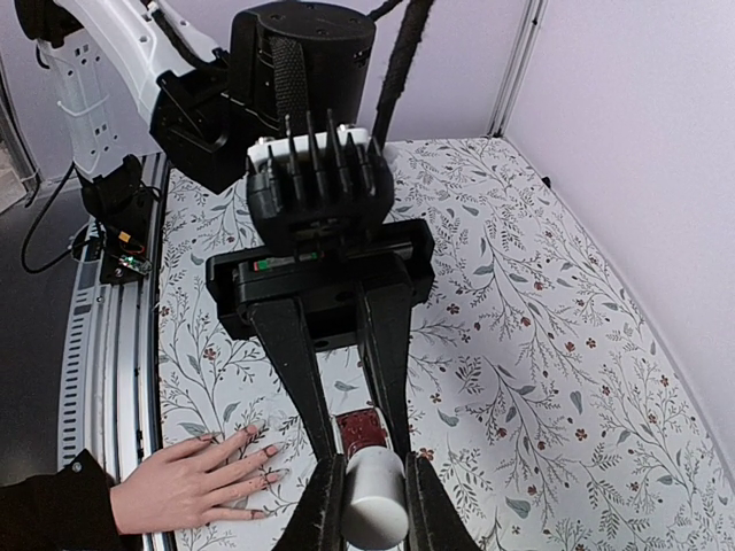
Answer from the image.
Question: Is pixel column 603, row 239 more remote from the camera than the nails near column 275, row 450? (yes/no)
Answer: Yes

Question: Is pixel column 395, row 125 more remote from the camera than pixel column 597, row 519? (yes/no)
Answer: Yes

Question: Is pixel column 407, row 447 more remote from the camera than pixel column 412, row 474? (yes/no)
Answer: Yes

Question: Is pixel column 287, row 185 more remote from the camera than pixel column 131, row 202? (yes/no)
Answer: No

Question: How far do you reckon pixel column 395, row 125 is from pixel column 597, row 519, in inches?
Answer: 30.9 inches

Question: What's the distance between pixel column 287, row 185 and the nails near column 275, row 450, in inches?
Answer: 13.7 inches

